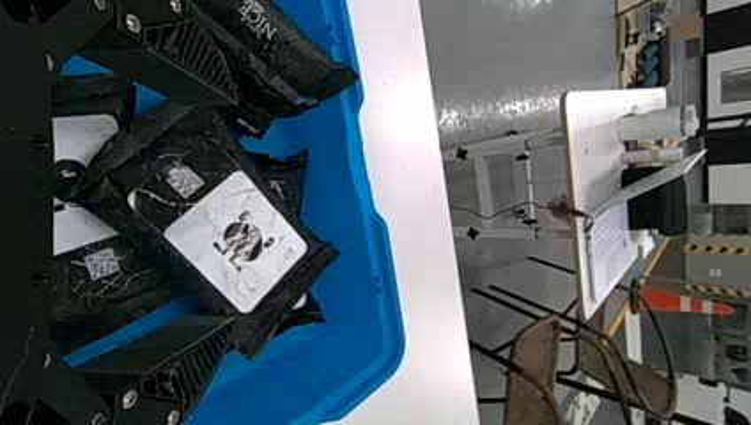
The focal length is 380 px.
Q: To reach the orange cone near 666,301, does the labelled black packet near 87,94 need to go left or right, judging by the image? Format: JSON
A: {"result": "right"}
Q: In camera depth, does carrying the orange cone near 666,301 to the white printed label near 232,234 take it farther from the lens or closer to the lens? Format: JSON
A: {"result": "closer"}
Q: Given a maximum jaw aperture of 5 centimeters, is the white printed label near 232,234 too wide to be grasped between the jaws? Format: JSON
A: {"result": true}
